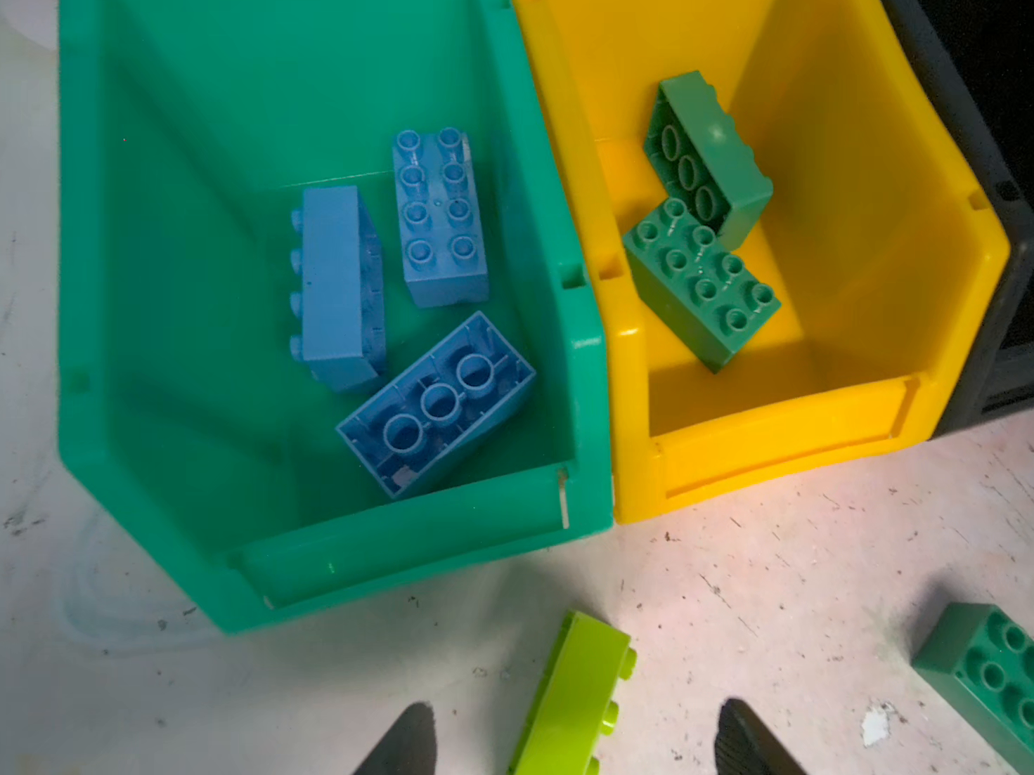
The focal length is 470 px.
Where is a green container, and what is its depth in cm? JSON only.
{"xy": [232, 96], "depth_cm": 16.3}
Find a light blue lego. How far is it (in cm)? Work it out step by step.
Pixel: (433, 160)
Edges: (432, 134), (448, 304)
Apparent size = sqrt((448 - 432)^2 + (304 - 134)^2) = 171 px
True size: about 6.6 cm
Distance = focal length * true size / apparent size = 470 * 6.6 / 171 = 18.1 cm
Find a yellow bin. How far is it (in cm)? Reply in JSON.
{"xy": [879, 242], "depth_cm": 16.5}
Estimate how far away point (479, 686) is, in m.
0.170
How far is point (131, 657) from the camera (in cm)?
16.3
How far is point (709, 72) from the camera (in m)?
0.206
